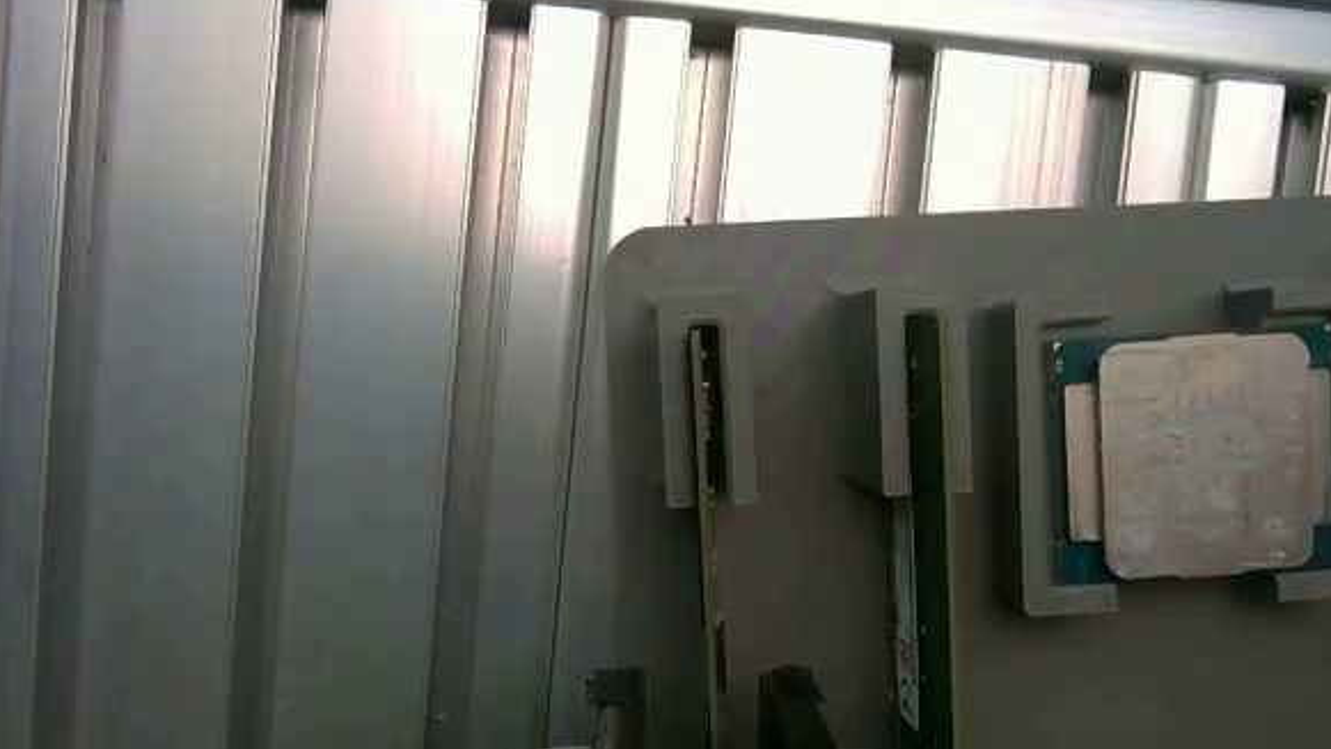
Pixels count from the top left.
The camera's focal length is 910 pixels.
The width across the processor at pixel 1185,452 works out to 4.9 cm.
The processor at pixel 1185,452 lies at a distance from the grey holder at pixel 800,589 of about 7.3 cm.
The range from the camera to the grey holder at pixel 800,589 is 17.3 cm.
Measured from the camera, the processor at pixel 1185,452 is 16.0 cm away.
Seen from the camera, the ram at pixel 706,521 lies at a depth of 14.9 cm.
